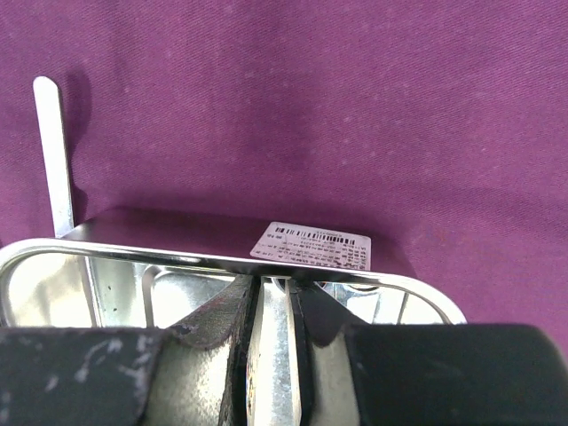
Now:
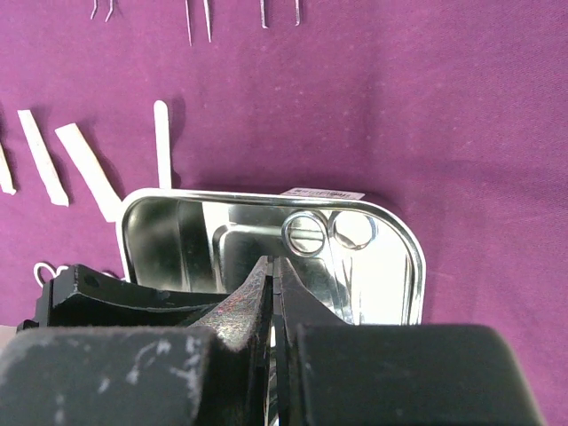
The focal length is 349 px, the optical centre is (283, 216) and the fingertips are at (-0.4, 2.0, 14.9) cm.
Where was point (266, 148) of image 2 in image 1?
[228, 160]
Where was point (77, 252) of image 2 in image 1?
out of view
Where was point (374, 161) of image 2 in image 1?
[380, 187]
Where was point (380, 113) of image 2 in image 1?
[394, 123]
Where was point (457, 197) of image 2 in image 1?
[477, 233]
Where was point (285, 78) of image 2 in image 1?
[261, 60]
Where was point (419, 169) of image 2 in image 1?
[436, 199]
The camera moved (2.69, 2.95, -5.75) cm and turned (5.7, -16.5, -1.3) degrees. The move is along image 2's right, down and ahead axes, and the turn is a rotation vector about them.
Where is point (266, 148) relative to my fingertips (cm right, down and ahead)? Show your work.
In image 1: (228, 160)
Lens distortion: small
With the camera's turn undone = (228, 160) rotated by (-5.7, 16.5, 1.3) degrees = (330, 195)
Disparity in x = 330 - 266 = 64 px
Pixels from centre = 330 - 283 = 47 px
Depth = (focal length * move right - pixels from centre * move ahead) / disparity = (349 * 2.69 - 47 * (-5.75)) / 64 = (938.81 - (-270.25)) / 64 = 1209.06 / 64 = 18.9 cm
Right of the camera = (x - centre x) * depth / focal length = (266 - 283) * 18.9 / 349 = -0.9 cm
Down from the camera = (y - centre y) * depth / focal length = (148 - 216) * 18.9 / 349 = -3.7 cm
Offset = (right, down, depth) - fingertips = (-0.9, -3.7, 18.9) - (-0.4, 2.0, 14.9) = (-0.5, -5.7, 4.0) cm
Between the fingers? no
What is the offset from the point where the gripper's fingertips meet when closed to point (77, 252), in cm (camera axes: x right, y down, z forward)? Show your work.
In image 1: out of view, so can't triangulate
Depth by eye ~ 27.6 cm
Right of the camera ~ -16.5 cm
Down from the camera ~ 2.9 cm
Offset = (right, down, depth) - fingertips = (-16.5, 2.9, 27.6) - (-0.4, 2.0, 14.9) = (-16.1, 0.9, 12.7) cm
Between the fingers? no
